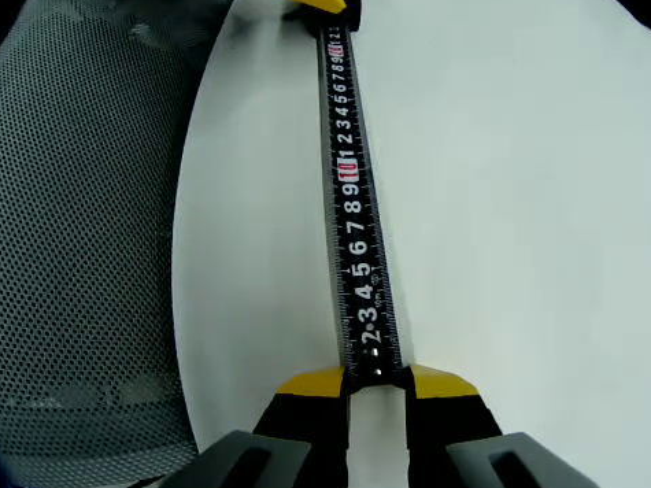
will need to grip the black tape measure located at column 361, row 277, how wide is it
2.3 cm

